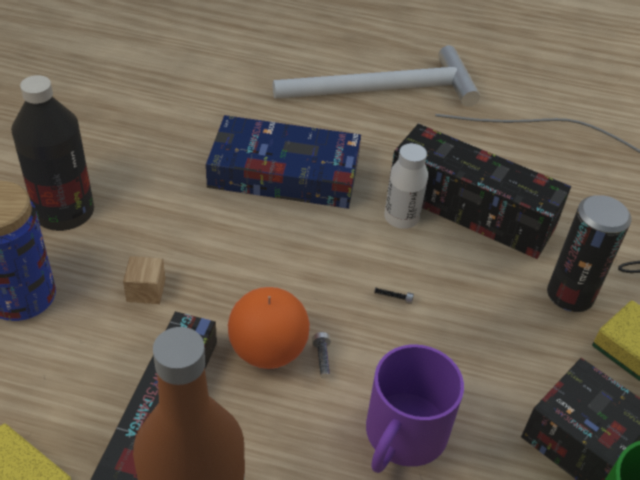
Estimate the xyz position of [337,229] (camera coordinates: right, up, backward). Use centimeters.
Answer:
(2.1, 1.2, -99.6)

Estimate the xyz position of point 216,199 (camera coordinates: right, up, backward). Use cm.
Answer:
(-12.5, 4.9, -102.0)

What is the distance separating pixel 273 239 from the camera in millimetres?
979

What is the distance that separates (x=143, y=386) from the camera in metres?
0.789

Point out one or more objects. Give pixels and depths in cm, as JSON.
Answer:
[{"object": "box", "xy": [284, 161], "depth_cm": 101.4}]

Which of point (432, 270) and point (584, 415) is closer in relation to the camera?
point (584, 415)

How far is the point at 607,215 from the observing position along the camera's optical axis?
0.844 meters

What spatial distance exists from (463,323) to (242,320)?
248 mm

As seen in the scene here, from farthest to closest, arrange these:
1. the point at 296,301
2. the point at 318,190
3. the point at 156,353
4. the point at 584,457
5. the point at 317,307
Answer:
1. the point at 318,190
2. the point at 317,307
3. the point at 296,301
4. the point at 584,457
5. the point at 156,353

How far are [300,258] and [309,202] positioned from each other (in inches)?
3.57

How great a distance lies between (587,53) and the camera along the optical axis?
1.283 metres

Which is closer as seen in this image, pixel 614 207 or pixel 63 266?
pixel 614 207

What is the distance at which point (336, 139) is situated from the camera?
1.048 m

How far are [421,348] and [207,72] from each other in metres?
0.588

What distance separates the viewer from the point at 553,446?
787 mm

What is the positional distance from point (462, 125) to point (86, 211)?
1.663ft

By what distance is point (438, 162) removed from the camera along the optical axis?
3.228 feet

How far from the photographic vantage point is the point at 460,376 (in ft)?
2.506
